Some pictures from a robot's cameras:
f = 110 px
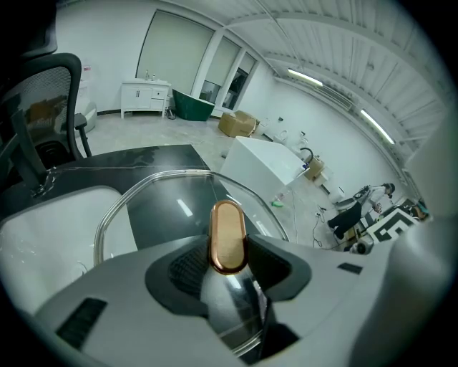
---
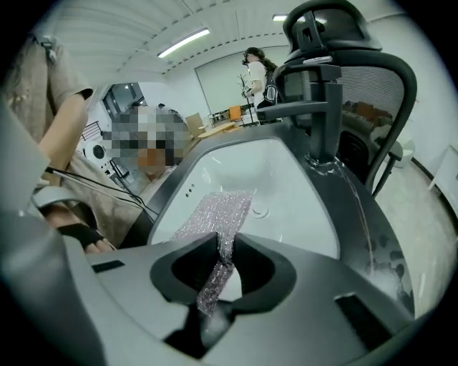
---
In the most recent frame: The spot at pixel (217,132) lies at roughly 2.286 metres from the camera.
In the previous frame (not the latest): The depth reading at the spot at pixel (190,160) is 0.262 metres.
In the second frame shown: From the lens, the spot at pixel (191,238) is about 0.081 metres away.
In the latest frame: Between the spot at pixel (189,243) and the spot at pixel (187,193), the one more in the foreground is the spot at pixel (189,243).
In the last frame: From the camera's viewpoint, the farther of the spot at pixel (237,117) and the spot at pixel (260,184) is the spot at pixel (237,117).
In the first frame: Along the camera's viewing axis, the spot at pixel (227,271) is 0.077 metres out.
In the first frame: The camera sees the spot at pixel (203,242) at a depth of 0.080 metres.
